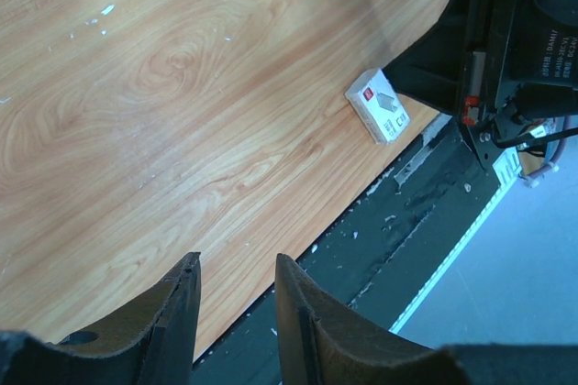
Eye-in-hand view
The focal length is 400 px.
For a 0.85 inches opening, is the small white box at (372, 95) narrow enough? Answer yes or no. no
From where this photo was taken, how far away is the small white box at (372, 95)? 31.1 centimetres
